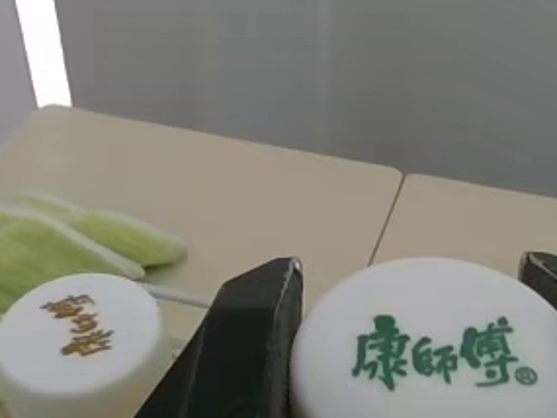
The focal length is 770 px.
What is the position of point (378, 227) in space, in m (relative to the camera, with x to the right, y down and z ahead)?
(0.081, 0.015, 0.618)

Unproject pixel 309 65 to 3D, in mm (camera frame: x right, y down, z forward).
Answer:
(38, -171, 915)

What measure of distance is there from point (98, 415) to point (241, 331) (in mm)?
65

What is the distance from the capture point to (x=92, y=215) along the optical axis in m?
0.607

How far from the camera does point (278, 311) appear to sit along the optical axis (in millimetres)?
80

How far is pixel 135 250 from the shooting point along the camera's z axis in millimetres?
580

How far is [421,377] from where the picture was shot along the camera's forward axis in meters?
0.074

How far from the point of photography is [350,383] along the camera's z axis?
0.074m

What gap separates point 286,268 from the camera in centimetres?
9.0

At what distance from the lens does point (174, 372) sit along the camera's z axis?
0.244ft

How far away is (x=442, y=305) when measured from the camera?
0.081m

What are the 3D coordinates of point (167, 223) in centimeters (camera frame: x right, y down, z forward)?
(-9.0, 1.2, 64.4)

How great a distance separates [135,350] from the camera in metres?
0.134

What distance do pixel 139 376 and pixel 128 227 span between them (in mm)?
469

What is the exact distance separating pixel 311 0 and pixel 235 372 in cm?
83.6

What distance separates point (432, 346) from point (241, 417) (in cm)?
2.2
